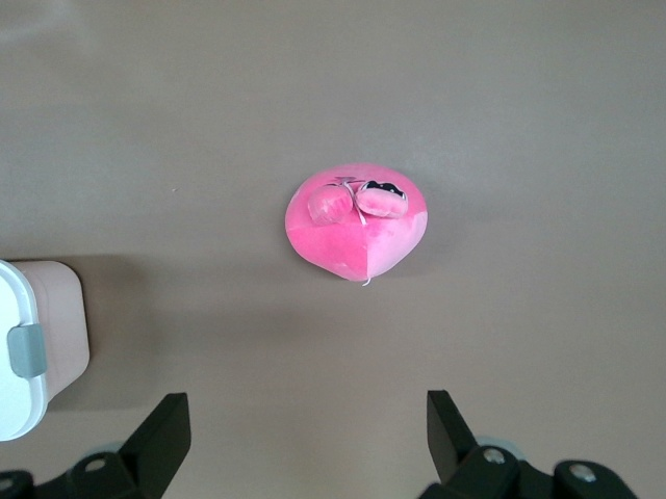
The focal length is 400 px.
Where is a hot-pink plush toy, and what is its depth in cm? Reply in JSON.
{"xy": [357, 217], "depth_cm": 45.4}
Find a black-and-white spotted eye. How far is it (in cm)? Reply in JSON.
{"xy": [370, 184], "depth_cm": 44.6}
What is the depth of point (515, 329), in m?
0.620
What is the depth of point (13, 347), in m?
0.483
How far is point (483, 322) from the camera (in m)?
0.621
